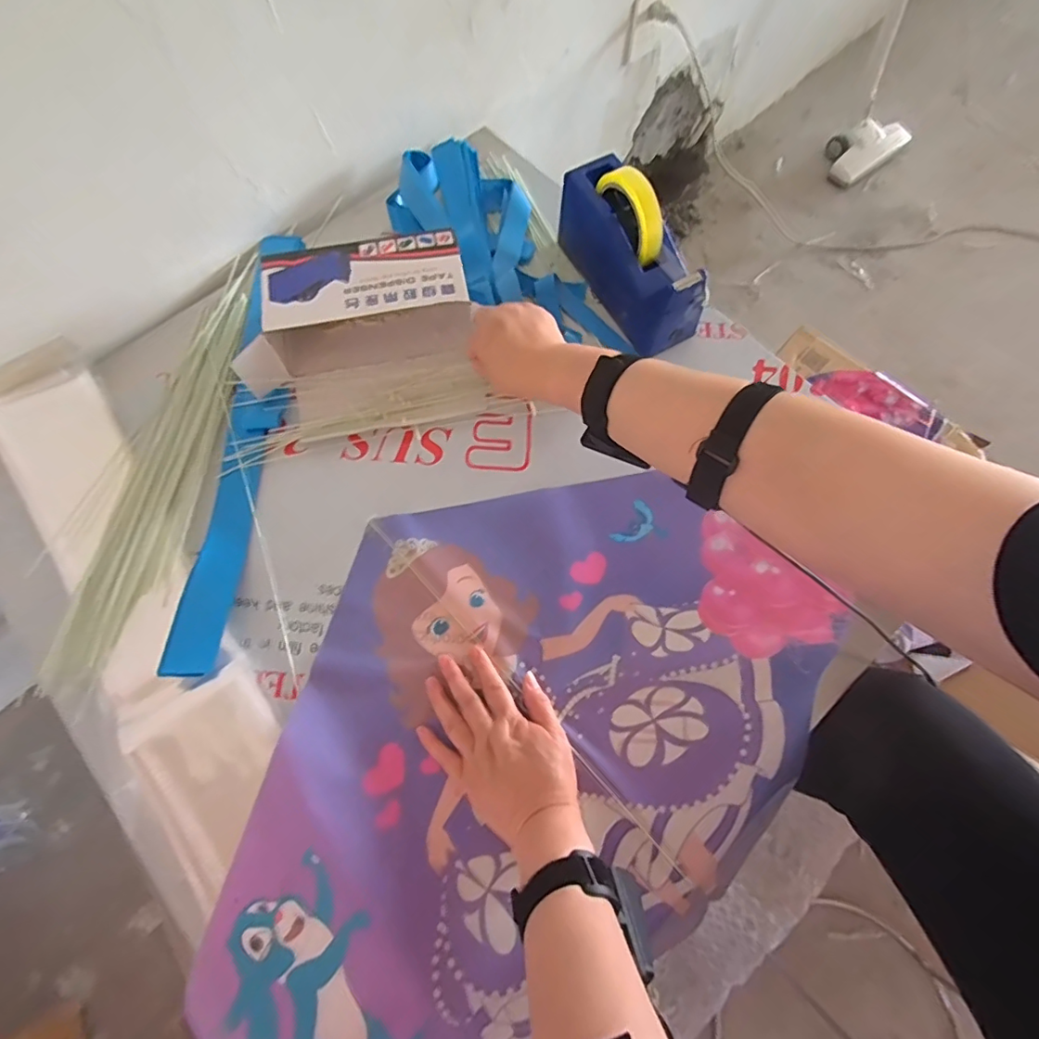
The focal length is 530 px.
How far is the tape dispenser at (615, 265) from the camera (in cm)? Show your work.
Edges: (568, 171), (686, 340)
Actual size ≈ 22.9 cm
Size in pixels = √((686 - 568)² + (340 - 171)²) = 206 px
Distance from the camera = focal length × actual size / size in pixels = 530 × 22.9 / 206 = 58.9 cm
